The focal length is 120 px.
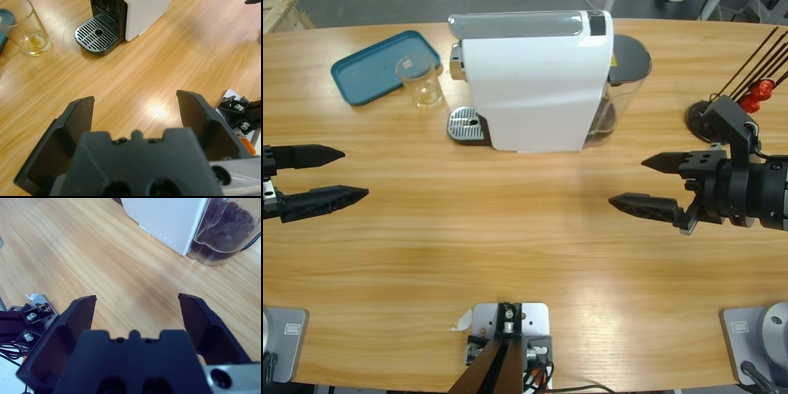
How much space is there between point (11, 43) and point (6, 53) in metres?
0.028

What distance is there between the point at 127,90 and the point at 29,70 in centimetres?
21.7

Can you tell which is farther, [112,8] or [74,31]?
[74,31]

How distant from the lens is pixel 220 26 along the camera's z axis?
38.6 cm

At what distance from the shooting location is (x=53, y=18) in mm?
301

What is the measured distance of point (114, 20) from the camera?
252mm

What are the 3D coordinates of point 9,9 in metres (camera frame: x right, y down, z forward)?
(-0.251, -0.196, 0.226)

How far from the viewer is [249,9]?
1.465 feet

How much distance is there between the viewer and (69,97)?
10.15 inches

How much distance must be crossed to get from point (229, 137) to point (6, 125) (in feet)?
1.103

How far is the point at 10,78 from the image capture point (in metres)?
0.248

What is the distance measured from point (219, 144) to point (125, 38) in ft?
0.992

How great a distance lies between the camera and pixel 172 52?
32.9 centimetres

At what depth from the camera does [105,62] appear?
11.49 inches

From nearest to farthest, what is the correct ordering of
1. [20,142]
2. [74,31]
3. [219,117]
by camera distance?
[219,117]
[20,142]
[74,31]

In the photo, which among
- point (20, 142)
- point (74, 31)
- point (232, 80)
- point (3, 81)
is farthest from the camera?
point (232, 80)

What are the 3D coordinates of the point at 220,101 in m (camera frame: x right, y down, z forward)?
(0.224, -0.012, 0.310)

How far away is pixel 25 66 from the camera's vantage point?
0.853 feet

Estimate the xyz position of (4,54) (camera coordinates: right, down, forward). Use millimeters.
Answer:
(-288, -115, 260)

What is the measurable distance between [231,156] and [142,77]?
0.254m

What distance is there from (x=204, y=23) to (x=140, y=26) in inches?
9.15

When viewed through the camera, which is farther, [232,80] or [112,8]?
[232,80]
